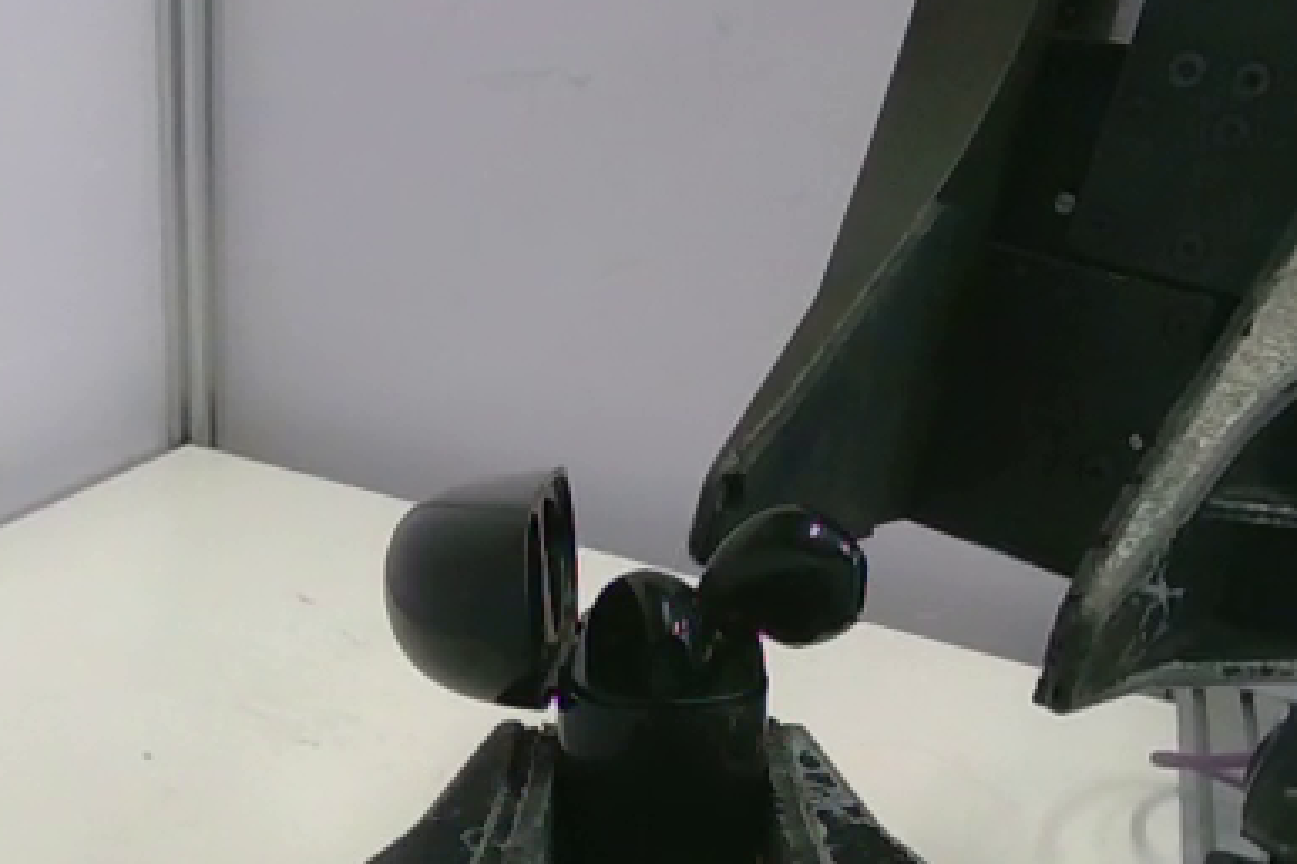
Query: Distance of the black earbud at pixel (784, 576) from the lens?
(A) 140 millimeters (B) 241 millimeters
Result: A
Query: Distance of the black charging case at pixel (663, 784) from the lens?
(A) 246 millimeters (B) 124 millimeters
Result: B
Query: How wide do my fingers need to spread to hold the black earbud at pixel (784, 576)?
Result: 17 millimeters
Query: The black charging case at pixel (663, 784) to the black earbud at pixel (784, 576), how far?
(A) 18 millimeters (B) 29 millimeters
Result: B
